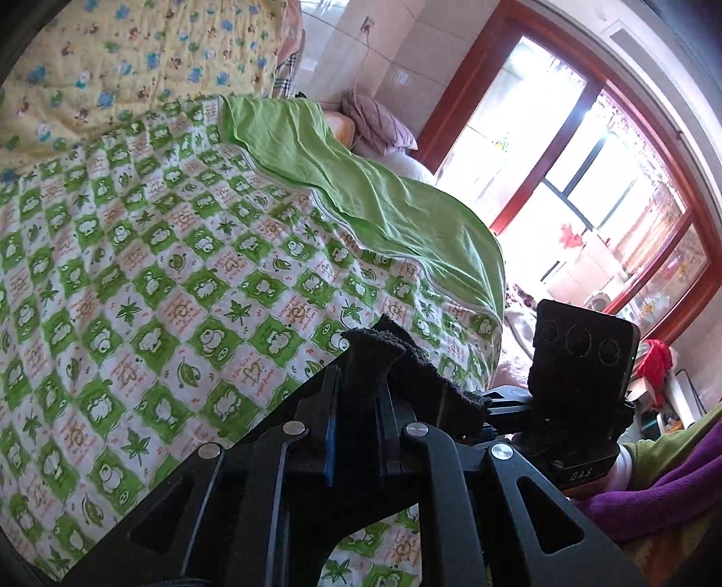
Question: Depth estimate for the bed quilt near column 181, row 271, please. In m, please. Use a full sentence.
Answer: Along the camera's viewing axis, the bed quilt near column 181, row 271 is 0.258 m out.

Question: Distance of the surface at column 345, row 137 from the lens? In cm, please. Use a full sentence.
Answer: The estimated depth of the surface at column 345, row 137 from the camera is 126.9 cm.

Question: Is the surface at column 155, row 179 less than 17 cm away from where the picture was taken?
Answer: no

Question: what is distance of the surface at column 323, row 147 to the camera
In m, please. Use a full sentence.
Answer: Measured from the camera, the surface at column 323, row 147 is 0.562 m away.

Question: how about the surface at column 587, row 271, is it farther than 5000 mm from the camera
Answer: no

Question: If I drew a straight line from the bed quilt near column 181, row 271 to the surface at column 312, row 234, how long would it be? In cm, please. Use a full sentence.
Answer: The bed quilt near column 181, row 271 and the surface at column 312, row 234 are 18.3 cm apart.

